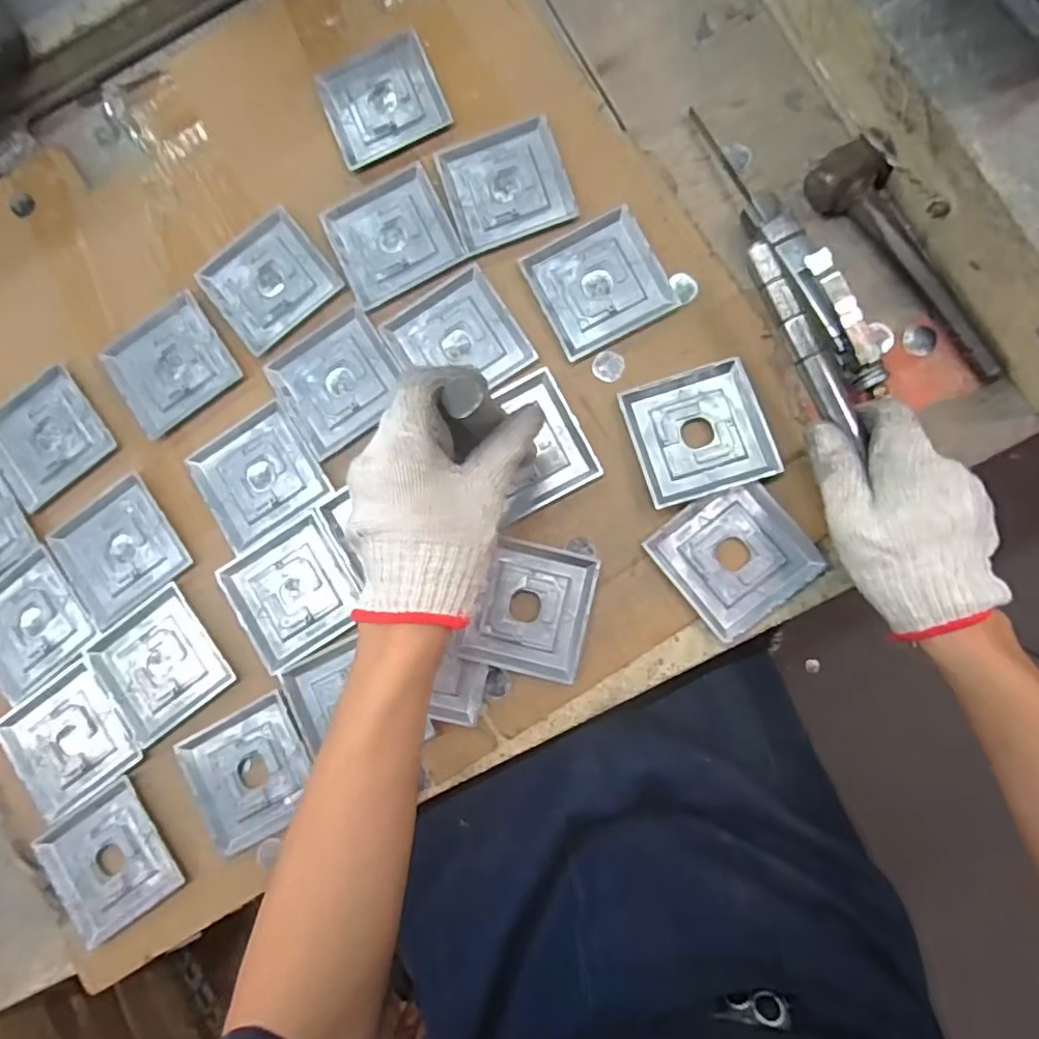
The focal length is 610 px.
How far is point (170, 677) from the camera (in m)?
0.467
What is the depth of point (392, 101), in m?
0.486
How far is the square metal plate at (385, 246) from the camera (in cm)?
48.0
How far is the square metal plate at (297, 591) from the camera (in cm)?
46.3
